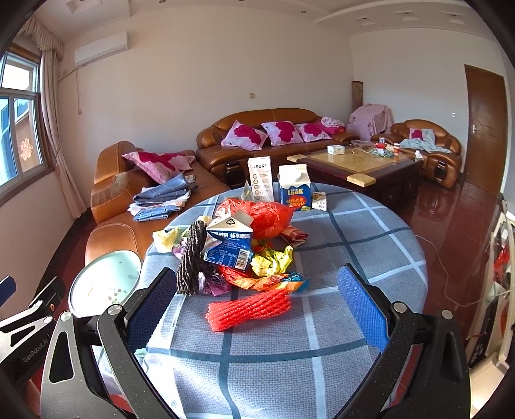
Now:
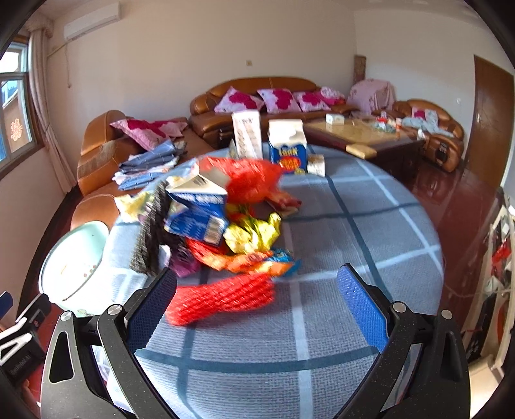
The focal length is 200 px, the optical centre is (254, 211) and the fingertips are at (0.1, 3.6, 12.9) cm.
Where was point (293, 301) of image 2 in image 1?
[304, 310]
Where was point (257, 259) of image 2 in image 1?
[277, 280]
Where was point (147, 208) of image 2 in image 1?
[182, 241]
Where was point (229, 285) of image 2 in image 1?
[258, 298]
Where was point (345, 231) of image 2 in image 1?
[344, 256]
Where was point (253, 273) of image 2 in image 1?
[273, 290]
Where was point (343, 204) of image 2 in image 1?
[342, 234]
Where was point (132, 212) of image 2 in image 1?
[168, 244]
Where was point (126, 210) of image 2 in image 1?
[162, 243]
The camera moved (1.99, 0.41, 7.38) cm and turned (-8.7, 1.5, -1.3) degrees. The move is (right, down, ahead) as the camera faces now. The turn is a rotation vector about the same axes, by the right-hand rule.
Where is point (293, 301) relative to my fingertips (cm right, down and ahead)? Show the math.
Match in image 1: (304, 310)
Lens distortion: too large to triangulate
Estimated depth: about 19.0 cm
Right of the camera: about 4.0 cm
Down from the camera: about 9.4 cm
Offset = (right, down, depth) - fingertips = (4.0, 9.4, 19.0) - (0.1, 3.6, 12.9) = (3.9, 5.8, 6.1) cm
Would the fingertips close on that exact spot? no
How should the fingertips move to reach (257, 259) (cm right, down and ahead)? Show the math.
Match in image 1: (277, 280)
Lens distortion: small
With the camera's turn undone = (277, 280) rotated by (8.7, -1.5, 1.3) degrees = (270, 248)
Shift in x = 270 - 257 = 13 px
Pixels from centre = 270 - 254 = 16 px
Depth = (focal length * move right - pixels from centre * move ahead) / shift = (200 * 1.99 - 16 * 7.38) / 13 = (398 - 118.08) / 13 = 279.92 / 13 = 21.5 cm
Right of the camera: about 0.4 cm
Down from the camera: about 5.3 cm
Offset = (right, down, depth) - fingertips = (0.4, 5.3, 21.5) - (0.1, 3.6, 12.9) = (0.3, 1.7, 8.6) cm
Would the fingertips close on that exact spot? no
